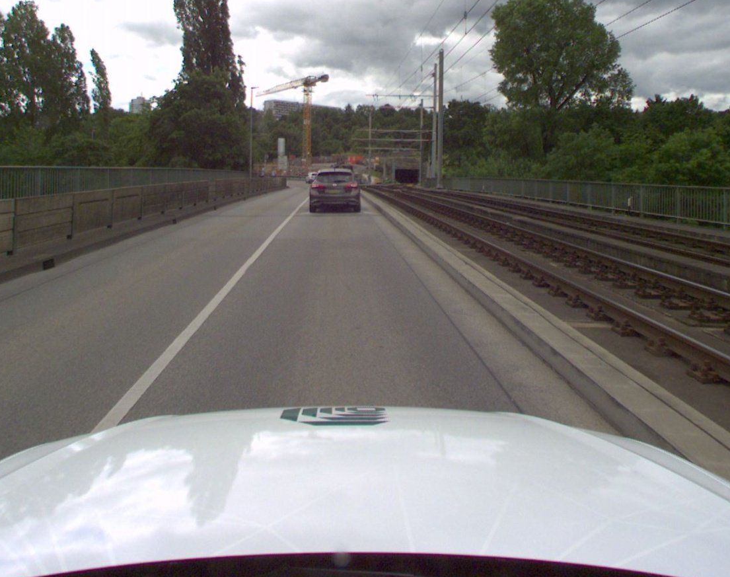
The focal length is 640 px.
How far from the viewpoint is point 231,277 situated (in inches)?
348

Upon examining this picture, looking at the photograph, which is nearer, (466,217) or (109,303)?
(109,303)

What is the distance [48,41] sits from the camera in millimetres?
68162

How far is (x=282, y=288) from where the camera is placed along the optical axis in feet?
26.7

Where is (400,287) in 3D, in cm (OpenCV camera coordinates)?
(41, -3, 826)

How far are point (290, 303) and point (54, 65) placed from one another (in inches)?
2961

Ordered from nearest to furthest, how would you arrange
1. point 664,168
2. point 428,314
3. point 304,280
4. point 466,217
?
point 428,314 < point 304,280 < point 466,217 < point 664,168

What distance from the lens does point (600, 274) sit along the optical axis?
938 cm

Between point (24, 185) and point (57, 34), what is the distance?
63.8 m

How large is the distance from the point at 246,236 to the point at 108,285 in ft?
19.0

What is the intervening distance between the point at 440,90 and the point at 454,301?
1937 inches

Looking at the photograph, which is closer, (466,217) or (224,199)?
(466,217)

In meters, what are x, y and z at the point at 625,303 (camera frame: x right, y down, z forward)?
(3.00, 0.12, 7.84)

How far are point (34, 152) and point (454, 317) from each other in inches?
2396

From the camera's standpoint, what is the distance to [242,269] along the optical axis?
9.47 meters

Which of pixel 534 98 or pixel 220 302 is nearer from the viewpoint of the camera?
pixel 220 302

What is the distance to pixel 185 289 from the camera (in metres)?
8.05

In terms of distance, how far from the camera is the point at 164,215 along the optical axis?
54.9 feet

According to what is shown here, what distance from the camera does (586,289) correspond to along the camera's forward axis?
867 centimetres

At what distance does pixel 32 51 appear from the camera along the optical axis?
63.6m

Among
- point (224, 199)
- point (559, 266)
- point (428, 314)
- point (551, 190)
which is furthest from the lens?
point (551, 190)

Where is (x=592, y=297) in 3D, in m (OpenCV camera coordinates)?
(2.48, 0.05, 7.38)

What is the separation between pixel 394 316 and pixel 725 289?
15.4 ft
